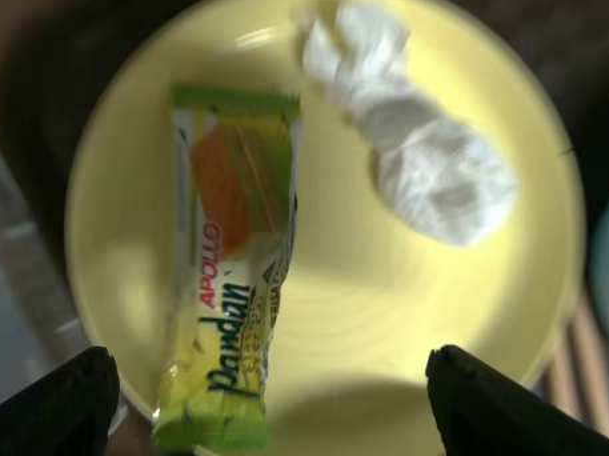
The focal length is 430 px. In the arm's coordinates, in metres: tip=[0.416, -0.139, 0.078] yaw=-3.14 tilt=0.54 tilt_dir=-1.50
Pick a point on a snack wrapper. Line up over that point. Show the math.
Snack wrapper: pixel (235, 128)
Where the gripper would land: (275, 319)
Gap right in the picture ~ -0.017 m
Gap up in the picture ~ 0.074 m
Picture right, in the arm's axes = (cos(yaw), sin(yaw)) = (cos(-3.14), sin(-3.14)) = (-1.000, -0.002)
Picture up, in the arm's axes = (-sin(yaw), cos(yaw)) = (0.002, -1.000)
Move = gap right * picture right + gap up * picture up = -0.017 * (-1.000, -0.002) + 0.074 * (0.002, -1.000) = (0.017, -0.074) m
Target = tip + move = (0.416, -0.139) + (0.017, -0.074) = (0.433, -0.213) m
Length of the move = sqrt(0.017**2 + (-0.074)**2) = 0.076 m
Already lined up (within 0.02 m)? 0.076 >= 0.02, so no
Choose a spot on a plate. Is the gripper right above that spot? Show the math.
Plate: pixel (392, 295)
Where the gripper would land: (275, 319)
Gap right in the picture ~ 0.046 m
Gap up in the picture ~ 0.009 m
Picture right, in the arm's axes = (cos(yaw), sin(yaw)) = (cos(-3.14), sin(-3.14)) = (-1.000, -0.002)
Picture up, in the arm's axes = (-sin(yaw), cos(yaw)) = (0.002, -1.000)
Move = gap right * picture right + gap up * picture up = 0.046 * (-1.000, -0.002) + 0.009 * (0.002, -1.000) = (-0.046, -0.009) m
Target = tip + move = (0.416, -0.139) + (-0.046, -0.009) = (0.370, -0.148) m
Length of the move = sqrt((-0.046)**2 + (-0.009)**2) = 0.047 m
Lined up (within 0.02 m)? 0.047 >= 0.02, so no
